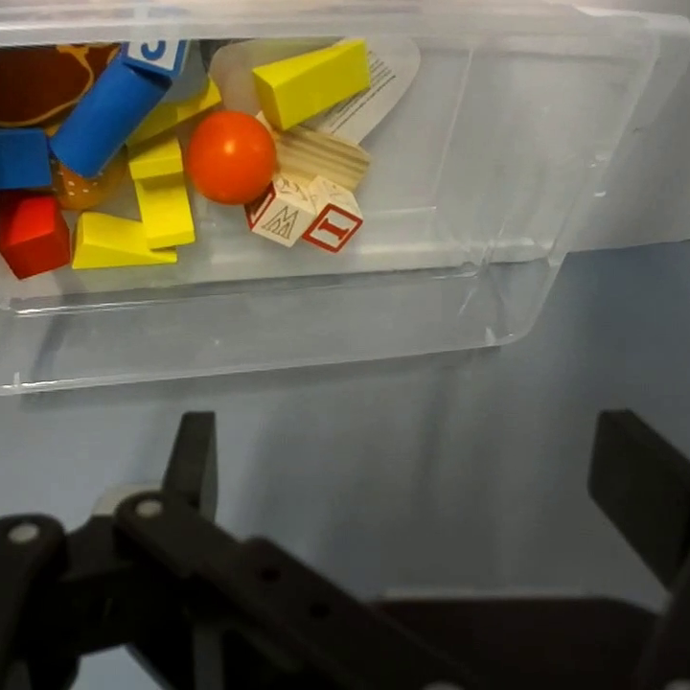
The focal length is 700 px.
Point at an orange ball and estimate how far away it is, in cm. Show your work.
Location: (232, 151)
Edge pixels: (215, 201), (247, 115)
Size in the image = sqrt((247 - 215)**2 + (201 - 115)**2) = 92 px
Actual size ~ 5.0 cm
Distance = focal length * actual size / size in the image = 700 * 5.0 / 92 = 38.0 cm
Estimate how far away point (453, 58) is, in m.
0.422
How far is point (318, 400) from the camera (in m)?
0.468
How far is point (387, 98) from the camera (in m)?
0.421
